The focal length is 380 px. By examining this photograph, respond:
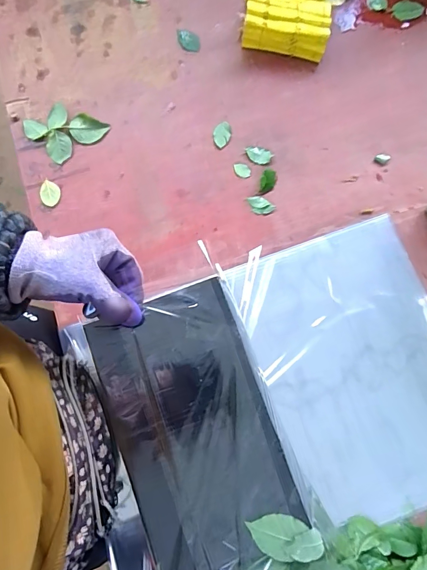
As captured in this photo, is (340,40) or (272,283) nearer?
(272,283)

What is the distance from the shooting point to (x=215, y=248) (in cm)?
48.2

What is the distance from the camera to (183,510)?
30.3cm

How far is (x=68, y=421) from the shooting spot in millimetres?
345

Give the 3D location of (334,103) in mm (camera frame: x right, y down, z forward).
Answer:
(165, -249, 537)

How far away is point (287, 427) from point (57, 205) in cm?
39.0

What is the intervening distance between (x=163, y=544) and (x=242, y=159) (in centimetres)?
43.3

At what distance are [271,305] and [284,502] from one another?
223 millimetres

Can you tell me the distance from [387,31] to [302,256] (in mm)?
371

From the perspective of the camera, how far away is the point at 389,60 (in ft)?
1.844

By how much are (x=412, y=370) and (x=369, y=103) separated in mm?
361

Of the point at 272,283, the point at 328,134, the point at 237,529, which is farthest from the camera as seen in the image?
the point at 328,134

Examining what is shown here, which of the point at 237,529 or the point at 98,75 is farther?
the point at 98,75

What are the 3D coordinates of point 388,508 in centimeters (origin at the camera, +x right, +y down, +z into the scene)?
(18.9, 24.3, 42.1)

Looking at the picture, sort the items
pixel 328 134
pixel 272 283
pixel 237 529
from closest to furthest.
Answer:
pixel 237 529 → pixel 272 283 → pixel 328 134

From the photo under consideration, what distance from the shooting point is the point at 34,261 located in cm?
29.4

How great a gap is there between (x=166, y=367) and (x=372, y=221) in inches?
13.11

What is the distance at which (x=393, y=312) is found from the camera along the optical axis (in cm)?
48.3

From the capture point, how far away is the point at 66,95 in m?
0.513

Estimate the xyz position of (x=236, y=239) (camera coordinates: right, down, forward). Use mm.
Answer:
(28, -56, 482)

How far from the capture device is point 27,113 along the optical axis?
0.503 meters

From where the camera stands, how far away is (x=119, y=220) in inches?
19.24
